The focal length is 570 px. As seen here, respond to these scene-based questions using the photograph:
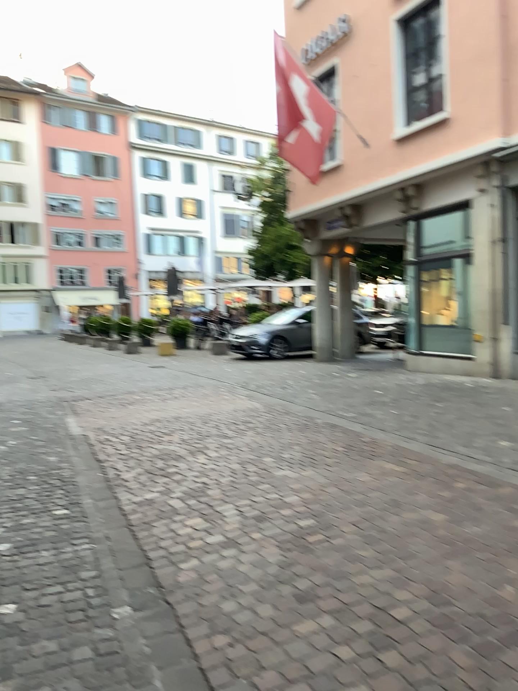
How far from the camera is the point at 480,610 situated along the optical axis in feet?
7.80

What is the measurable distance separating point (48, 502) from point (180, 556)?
5.01 feet

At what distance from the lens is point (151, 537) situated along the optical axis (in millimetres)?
3441

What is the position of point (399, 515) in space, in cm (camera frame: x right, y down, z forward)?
(86, 108, 348)

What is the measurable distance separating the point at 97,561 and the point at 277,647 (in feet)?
4.37

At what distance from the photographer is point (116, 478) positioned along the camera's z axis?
15.5 feet

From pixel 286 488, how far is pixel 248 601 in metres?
1.58

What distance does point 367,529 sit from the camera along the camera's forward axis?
3301 mm

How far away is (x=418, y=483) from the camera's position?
411cm

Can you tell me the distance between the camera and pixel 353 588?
2.62m

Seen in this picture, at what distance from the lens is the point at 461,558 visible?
9.37 ft

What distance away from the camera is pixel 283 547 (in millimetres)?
3129

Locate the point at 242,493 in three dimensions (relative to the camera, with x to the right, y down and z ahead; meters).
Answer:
(-0.11, 1.11, 4.08)

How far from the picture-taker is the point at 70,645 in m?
2.33

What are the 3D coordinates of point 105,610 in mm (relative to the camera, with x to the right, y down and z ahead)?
(-695, 1238, 2613)
